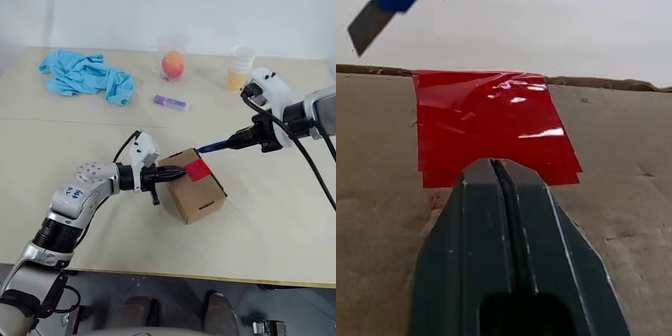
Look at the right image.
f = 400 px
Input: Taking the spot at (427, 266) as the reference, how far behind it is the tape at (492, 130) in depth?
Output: 0.049 meters.
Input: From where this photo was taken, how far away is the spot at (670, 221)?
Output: 0.111 meters.
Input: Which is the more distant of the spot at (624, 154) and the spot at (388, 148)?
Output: The spot at (624, 154).
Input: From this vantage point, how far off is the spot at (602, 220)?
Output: 0.107 meters.
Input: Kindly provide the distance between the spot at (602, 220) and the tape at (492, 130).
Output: 0.040 meters.
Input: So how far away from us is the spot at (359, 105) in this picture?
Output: 0.114 meters.
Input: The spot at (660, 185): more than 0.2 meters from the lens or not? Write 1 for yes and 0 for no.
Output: 0
